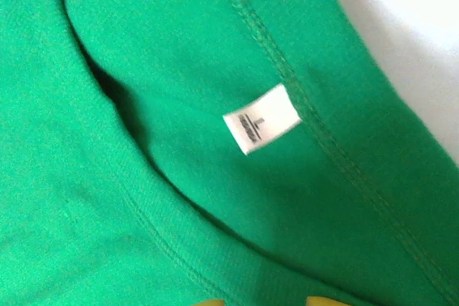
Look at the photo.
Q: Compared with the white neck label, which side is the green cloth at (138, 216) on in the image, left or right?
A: left
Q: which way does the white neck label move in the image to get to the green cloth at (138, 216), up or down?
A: down
